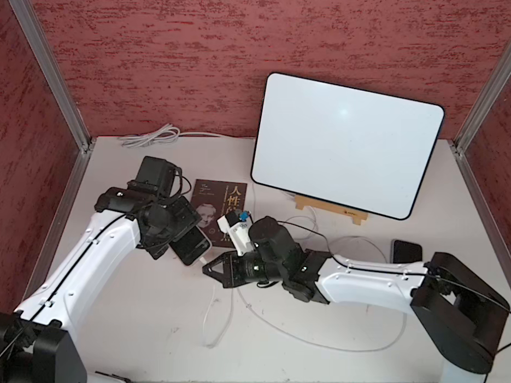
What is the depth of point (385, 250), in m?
0.993
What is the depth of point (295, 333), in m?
0.861
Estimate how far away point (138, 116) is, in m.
1.202
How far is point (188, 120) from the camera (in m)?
1.212
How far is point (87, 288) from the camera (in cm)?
47.3
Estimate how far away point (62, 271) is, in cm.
47.6
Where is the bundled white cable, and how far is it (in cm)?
(165, 134), 121.8 cm
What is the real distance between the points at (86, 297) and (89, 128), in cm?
88.1
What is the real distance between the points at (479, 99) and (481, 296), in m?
0.818
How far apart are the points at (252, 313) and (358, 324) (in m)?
0.237
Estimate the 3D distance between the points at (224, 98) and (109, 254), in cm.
72.5
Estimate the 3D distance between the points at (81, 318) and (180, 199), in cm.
34.9
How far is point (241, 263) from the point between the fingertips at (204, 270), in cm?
11.2
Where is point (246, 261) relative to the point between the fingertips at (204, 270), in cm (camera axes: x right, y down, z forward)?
8.9, -3.4, -7.4
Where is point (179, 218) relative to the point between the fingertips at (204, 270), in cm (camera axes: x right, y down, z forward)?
-3.8, -11.5, -6.8
